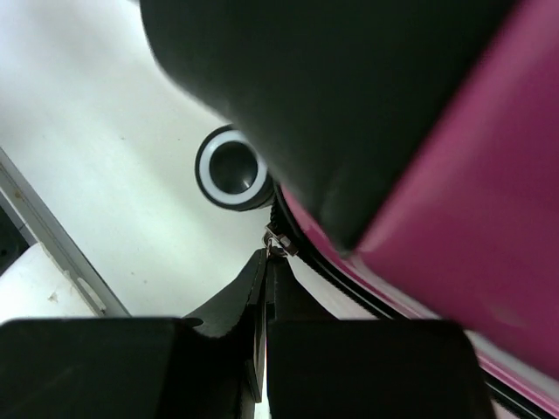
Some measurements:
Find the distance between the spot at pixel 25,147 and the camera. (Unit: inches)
about 12.3 in
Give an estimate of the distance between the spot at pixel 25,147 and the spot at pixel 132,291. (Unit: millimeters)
about 172 mm
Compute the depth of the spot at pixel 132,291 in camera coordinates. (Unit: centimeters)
about 27.6 cm
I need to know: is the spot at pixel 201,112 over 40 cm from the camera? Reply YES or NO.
NO
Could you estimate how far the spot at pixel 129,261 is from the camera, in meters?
about 0.279 m
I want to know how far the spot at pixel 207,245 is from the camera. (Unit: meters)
about 0.268 m
